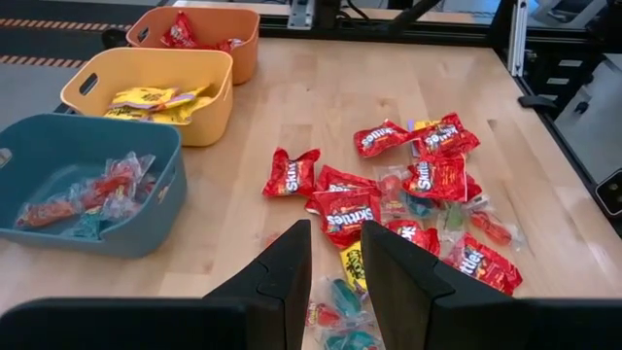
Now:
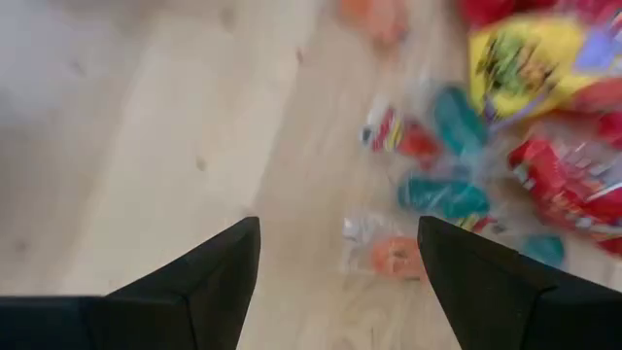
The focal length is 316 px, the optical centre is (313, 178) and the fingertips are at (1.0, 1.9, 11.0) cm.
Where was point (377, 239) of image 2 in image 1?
out of view
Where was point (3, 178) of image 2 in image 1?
out of view
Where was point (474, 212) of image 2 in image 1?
[365, 347]
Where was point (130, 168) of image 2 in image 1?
out of view
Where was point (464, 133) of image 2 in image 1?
[348, 303]
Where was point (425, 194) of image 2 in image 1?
[336, 343]
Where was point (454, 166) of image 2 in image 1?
[347, 323]
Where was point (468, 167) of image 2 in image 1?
[355, 322]
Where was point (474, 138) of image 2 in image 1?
[352, 305]
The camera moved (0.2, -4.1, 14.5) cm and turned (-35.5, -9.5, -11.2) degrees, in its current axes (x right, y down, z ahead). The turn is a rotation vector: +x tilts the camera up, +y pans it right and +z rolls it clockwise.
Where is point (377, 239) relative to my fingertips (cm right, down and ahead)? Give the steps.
In image 1: out of view, so can't triangulate
Estimated depth ≈ 17.1 cm
Right of the camera = (x − centre x) × depth / focal length = (377 − 313) × 17.1 / 316 = 3.5 cm
Down from the camera = (y − centre y) × depth / focal length = (239 − 178) × 17.1 / 316 = 3.3 cm
From the fingertips = (right, down, depth) − fingertips = (3.5, 3.3, 17.1) − (1.0, 1.9, 11.0) = (2.5, 1.4, 6.1) cm
Between the fingers? no
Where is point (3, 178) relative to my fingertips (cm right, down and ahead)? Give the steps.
In image 1: out of view, so can't triangulate
Estimated depth ≈ 18.6 cm
Right of the camera ≈ -18.5 cm
Down from the camera ≈ 0.0 cm
From the fingertips = (right, down, depth) − fingertips = (-18.5, 0.0, 18.6) − (1.0, 1.9, 11.0) = (-19.5, -1.9, 7.6) cm
Between the fingers? no
